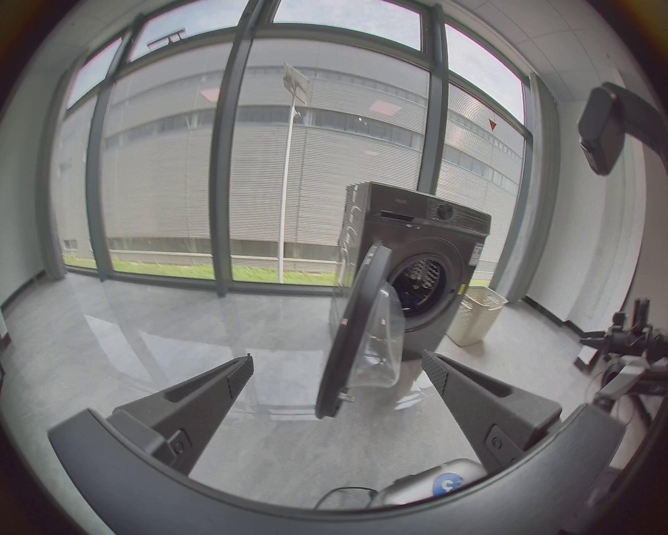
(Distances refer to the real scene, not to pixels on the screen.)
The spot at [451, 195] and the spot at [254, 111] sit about 63.8 inches from each other.
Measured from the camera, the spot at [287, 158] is 42.8 inches away.
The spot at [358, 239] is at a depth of 23.6 inches.
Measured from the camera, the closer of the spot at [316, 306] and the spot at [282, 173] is the spot at [282, 173].
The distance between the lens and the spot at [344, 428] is 21.6 inches.
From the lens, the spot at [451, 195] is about 50.6 inches away.
